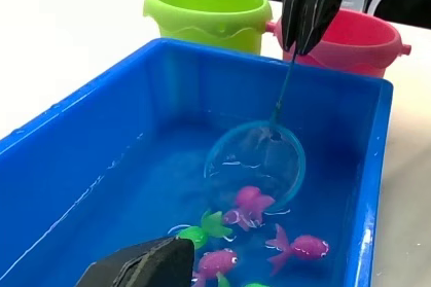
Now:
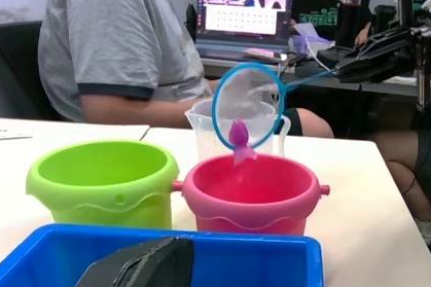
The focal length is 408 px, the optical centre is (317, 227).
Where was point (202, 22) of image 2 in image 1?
out of view
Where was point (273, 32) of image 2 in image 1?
out of view
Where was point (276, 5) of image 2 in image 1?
out of view
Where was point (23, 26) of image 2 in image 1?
out of view
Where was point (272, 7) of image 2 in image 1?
out of view
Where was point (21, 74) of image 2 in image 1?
out of view
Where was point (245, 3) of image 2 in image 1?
out of view
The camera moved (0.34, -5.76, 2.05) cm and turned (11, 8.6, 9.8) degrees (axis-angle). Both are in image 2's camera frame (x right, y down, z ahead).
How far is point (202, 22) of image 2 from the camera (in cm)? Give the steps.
Same point in image 1: out of view, so can't triangulate
Depth by eye ≈ 134.8 cm
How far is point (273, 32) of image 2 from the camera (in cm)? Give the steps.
Same point in image 1: out of view, so can't triangulate
Depth by eye ≈ 134.1 cm
